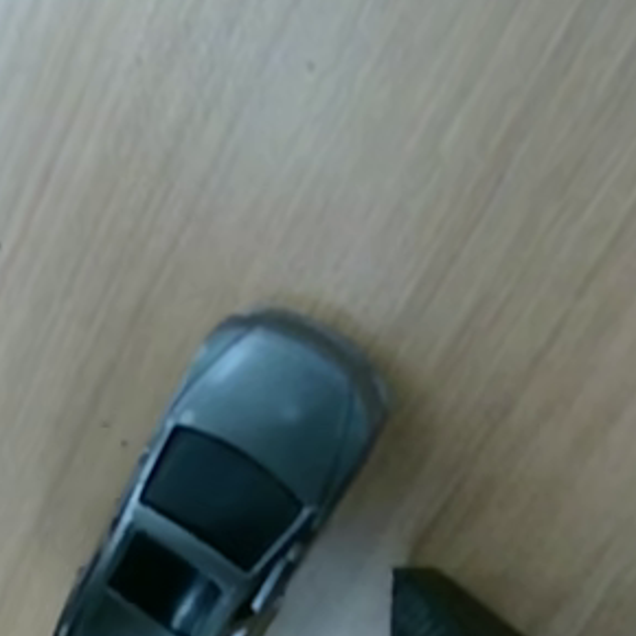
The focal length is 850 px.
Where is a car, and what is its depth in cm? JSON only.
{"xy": [277, 411], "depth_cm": 9.5}
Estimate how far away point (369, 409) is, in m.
0.10
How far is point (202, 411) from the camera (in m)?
0.10
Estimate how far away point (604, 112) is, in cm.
8.7
